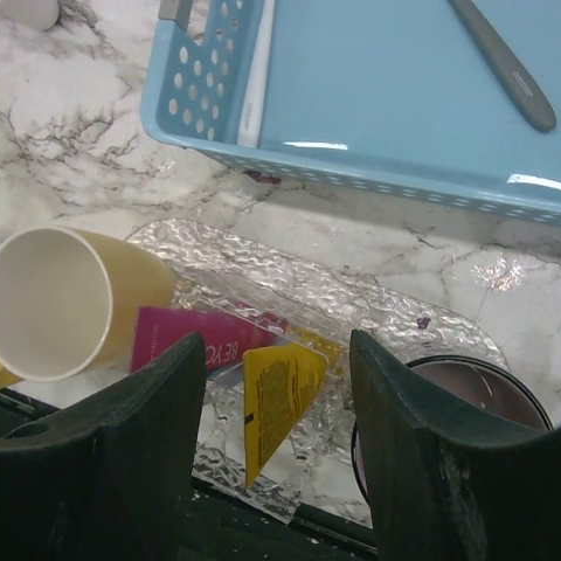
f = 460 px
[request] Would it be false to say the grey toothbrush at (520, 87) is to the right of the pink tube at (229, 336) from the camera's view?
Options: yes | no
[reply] no
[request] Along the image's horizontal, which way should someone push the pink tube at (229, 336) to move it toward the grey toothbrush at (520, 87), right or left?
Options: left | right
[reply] right
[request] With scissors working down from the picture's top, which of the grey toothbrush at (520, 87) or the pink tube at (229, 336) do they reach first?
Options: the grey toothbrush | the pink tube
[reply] the grey toothbrush
